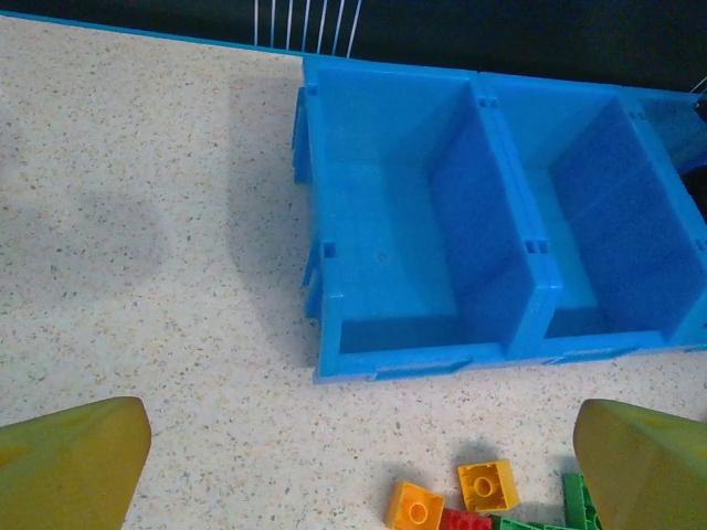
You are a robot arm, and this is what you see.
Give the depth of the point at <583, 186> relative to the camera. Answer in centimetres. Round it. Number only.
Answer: 43
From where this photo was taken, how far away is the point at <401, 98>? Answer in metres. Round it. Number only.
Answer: 0.36
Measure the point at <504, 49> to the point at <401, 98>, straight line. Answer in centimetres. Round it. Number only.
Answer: 26
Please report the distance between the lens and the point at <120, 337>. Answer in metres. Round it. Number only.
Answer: 0.32
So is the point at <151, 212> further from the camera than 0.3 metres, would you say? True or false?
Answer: True.
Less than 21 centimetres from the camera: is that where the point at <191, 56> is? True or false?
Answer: False.
